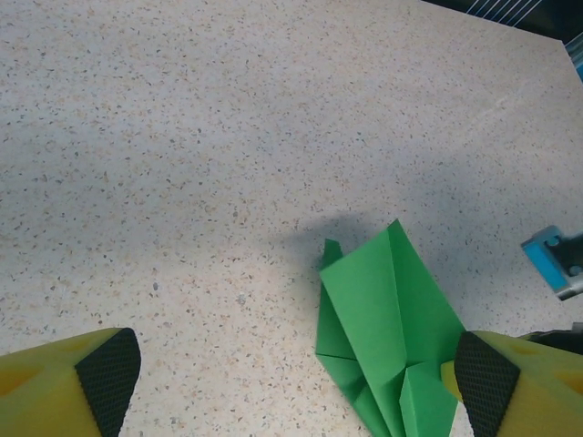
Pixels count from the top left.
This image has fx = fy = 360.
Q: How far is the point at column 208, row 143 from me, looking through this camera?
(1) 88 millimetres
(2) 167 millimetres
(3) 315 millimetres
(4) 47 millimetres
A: 3
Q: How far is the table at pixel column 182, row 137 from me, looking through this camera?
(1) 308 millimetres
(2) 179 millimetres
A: 1
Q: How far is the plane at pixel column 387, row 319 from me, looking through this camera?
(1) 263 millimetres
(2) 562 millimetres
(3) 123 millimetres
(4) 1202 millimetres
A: 1
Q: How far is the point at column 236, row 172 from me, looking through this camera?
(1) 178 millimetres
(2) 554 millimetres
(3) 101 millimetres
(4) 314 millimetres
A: 4
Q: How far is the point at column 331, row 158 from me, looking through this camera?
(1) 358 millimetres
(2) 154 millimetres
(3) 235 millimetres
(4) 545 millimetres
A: 1
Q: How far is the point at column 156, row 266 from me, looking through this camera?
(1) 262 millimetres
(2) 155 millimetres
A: 1
